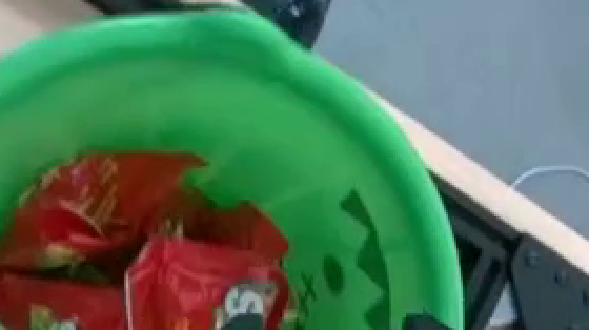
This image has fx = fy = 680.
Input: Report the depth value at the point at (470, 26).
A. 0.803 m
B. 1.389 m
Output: B.
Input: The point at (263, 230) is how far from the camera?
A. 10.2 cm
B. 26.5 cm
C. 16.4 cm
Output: B.
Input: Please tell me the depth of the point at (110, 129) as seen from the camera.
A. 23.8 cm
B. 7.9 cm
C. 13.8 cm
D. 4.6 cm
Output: A.
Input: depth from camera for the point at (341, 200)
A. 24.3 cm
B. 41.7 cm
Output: A.
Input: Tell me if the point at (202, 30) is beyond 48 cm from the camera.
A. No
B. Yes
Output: A.
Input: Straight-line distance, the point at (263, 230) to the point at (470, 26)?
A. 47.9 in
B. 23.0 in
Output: A.
